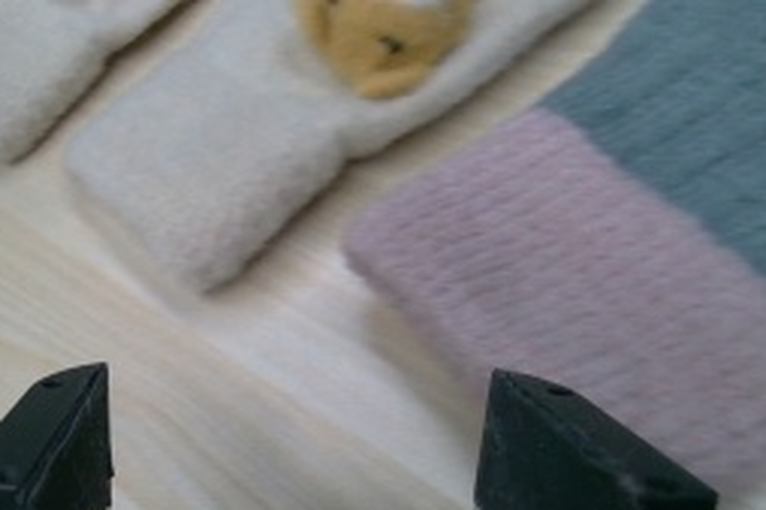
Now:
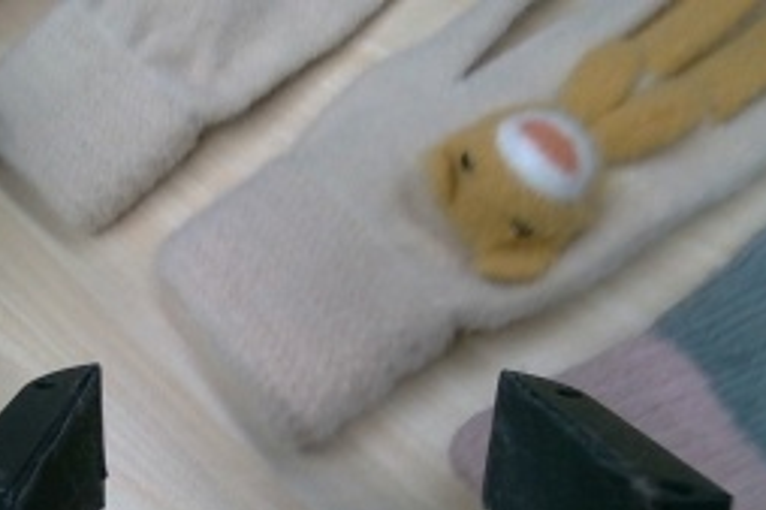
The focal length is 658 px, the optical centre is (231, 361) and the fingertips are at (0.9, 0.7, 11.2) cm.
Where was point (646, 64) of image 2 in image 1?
out of view
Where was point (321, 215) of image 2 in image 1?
[209, 84]
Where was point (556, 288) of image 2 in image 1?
[437, 94]
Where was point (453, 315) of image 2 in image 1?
[337, 133]
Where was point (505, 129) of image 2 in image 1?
out of view
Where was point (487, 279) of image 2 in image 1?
[367, 97]
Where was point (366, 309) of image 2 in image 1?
[252, 143]
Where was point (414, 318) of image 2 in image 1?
[299, 141]
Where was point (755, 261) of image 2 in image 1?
[627, 39]
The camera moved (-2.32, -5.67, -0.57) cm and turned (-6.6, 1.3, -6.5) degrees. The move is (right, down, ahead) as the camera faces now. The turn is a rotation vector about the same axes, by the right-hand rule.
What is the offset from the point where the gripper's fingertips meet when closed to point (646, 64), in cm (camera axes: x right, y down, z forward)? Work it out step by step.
In image 1: out of view, so can't triangulate
Depth ≈ 17.0 cm
Right of the camera ≈ 10.9 cm
Down from the camera ≈ -7.8 cm
Offset = (right, down, depth) - fingertips = (10.9, -7.8, 17.0) - (0.9, 0.7, 11.2) = (10.0, -8.5, 5.8) cm
Is that point where the fingertips would close? no
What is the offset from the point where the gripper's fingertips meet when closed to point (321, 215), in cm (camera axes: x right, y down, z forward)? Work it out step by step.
In image 1: (209, 84)
Lens distortion: small
Without the rotation = (209, 84) rotated by (6.6, -1.3, 6.5) degrees = (230, -12)
Shift in y = -12 - 215 = -227 px
Pixels from centre = -12 - 361 = -373 px
Depth = (focal length · move down - pixels from centre · move ahead) / shift = (658 · (-5.67) - (-373) · (-0.57)) / (-227) = (-3730.86 - 212.61) / (-227) = -3943.47 / (-227) = 17.4 cm
Right of the camera = (x - centre x) · depth / focal length = (321 - 231) · 17.4 / 658 = 2.4 cm
Down from the camera = (y - centre y) · depth / focal length = (215 - 361) · 17.4 / 658 = -3.9 cm
Offset = (right, down, depth) - fingertips = (2.4, -3.9, 17.4) - (0.9, 0.7, 11.2) = (1.5, -4.6, 6.2) cm
Is that point where the fingertips would close? no
